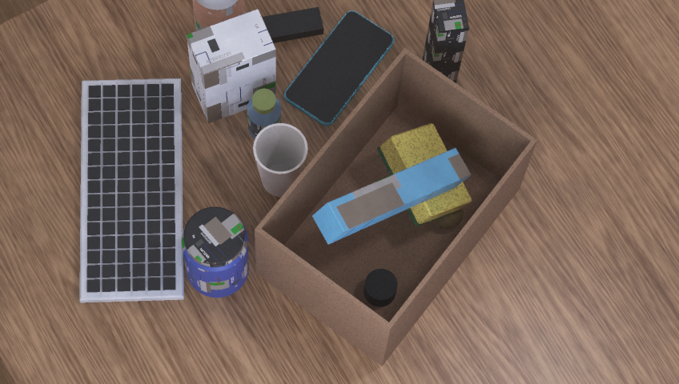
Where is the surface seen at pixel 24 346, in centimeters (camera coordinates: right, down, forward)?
(-39.3, 19.2, 222.7)

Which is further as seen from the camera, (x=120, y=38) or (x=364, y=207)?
(x=120, y=38)

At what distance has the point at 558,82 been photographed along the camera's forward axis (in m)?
2.377

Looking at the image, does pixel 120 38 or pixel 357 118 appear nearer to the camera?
pixel 357 118

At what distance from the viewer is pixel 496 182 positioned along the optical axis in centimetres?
232.1

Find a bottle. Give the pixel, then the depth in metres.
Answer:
[263,111], 2.252 metres

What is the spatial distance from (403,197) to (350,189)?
193 millimetres

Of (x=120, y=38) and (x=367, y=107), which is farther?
(x=120, y=38)

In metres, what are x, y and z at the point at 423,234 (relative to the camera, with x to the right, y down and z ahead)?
(0.109, 0.054, 2.293)

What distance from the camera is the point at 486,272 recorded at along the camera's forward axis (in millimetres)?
2281

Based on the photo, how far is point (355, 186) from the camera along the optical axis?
7.586ft

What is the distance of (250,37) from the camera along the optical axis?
221.2 cm

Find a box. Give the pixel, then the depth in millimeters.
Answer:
(391,195), 2120 millimeters

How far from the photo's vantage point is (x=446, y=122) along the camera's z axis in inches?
90.02

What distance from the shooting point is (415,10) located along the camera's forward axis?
240.6 cm

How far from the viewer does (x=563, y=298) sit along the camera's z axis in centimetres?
227.2

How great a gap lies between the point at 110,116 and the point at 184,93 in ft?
0.343

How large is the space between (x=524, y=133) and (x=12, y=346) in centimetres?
68.8

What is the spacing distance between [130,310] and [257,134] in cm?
28.1
